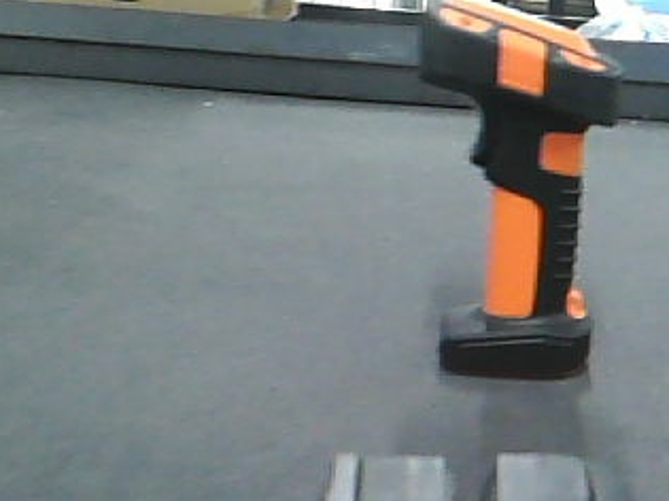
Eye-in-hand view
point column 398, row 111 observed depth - 105 cm
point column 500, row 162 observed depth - 44 cm
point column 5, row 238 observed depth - 70 cm
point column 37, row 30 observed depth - 109 cm
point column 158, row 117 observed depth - 101 cm
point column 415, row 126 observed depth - 100 cm
